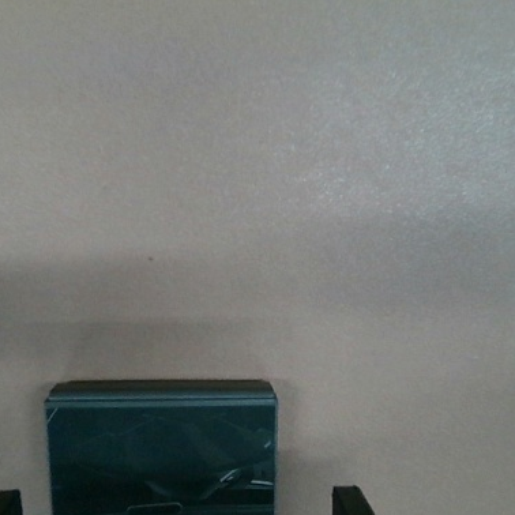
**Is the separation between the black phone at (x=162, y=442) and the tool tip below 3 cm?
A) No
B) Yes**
B) Yes

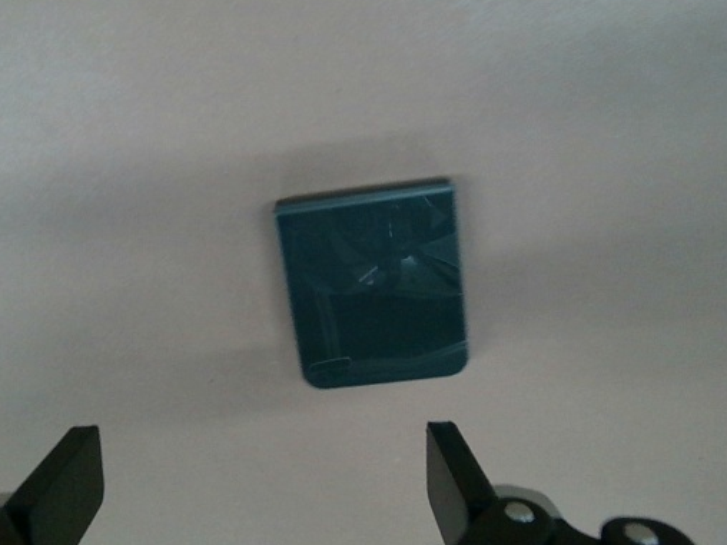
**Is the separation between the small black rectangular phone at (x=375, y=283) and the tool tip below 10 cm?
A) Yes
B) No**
A) Yes

